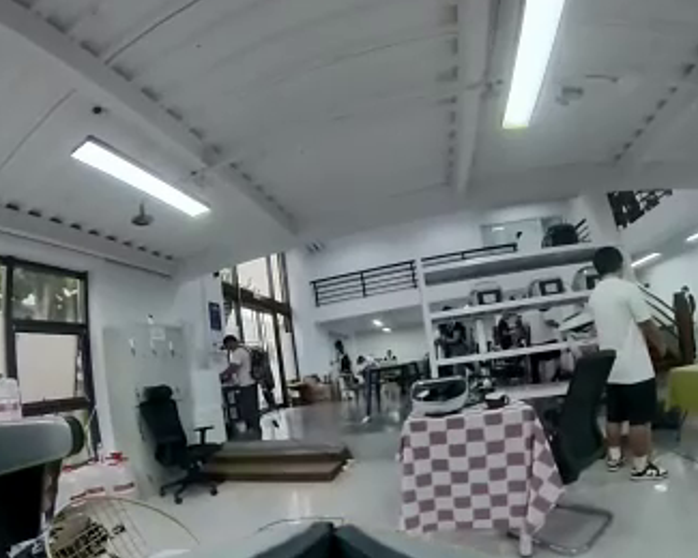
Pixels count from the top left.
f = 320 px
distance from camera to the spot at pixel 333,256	7.042 m.
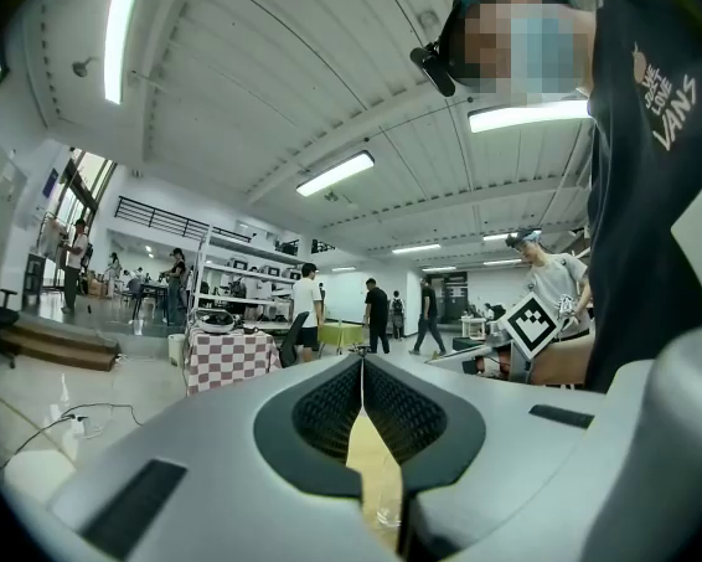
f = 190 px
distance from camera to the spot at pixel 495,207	2.852 m.
